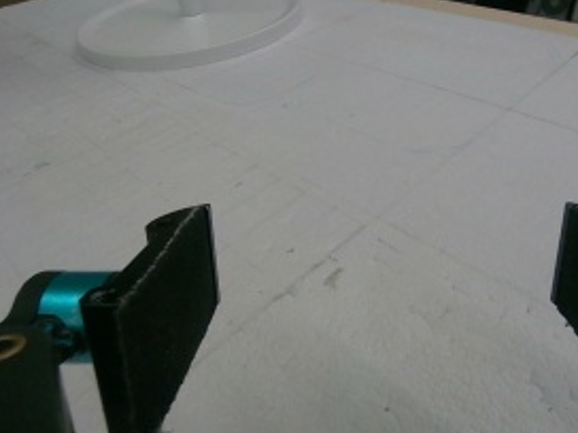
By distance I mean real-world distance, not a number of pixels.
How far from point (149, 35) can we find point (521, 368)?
0.40 metres

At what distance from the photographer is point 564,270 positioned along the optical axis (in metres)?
0.10

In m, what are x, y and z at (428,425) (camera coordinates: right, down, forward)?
(0.042, 0.063, 0.134)

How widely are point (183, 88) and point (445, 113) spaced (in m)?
0.19

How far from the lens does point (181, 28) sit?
0.42 meters

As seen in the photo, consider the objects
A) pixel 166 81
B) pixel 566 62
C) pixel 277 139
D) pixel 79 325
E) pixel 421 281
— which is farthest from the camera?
pixel 166 81

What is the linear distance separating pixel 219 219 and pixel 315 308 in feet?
0.24

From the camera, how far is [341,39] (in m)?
0.38

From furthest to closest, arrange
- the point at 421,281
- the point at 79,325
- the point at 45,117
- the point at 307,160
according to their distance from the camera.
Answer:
the point at 45,117, the point at 307,160, the point at 421,281, the point at 79,325

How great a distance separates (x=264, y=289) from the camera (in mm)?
186

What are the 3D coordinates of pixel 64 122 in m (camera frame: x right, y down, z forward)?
(-0.151, -0.065, 0.330)

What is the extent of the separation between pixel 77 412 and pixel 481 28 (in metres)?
0.38

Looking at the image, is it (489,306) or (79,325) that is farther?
(489,306)

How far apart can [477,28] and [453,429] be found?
1.105ft

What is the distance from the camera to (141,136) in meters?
0.30

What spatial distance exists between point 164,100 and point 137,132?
1.70 inches

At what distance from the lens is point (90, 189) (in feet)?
0.85

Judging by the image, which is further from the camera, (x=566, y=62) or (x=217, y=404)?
(x=566, y=62)

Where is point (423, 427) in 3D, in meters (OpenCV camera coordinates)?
(0.040, 0.063, 0.134)

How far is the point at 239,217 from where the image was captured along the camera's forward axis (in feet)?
0.73

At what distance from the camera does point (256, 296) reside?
0.605 ft

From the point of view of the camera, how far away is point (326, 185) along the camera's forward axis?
232 mm

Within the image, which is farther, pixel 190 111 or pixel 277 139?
pixel 190 111
